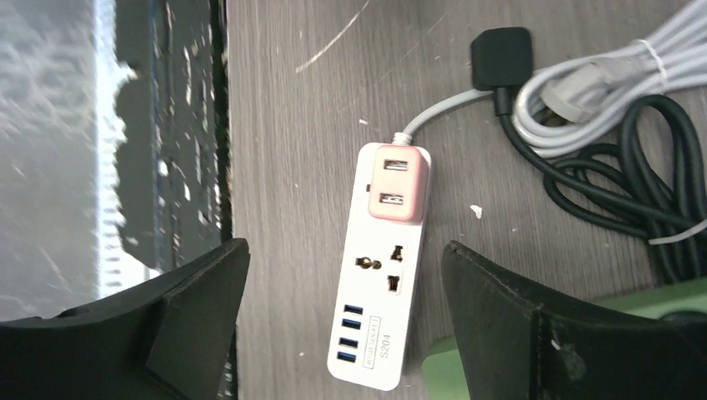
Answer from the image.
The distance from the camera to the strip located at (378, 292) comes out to 23.2 cm.
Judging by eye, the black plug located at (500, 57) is 21.9 cm from the camera.
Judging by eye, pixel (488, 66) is 22.0 cm from the camera.
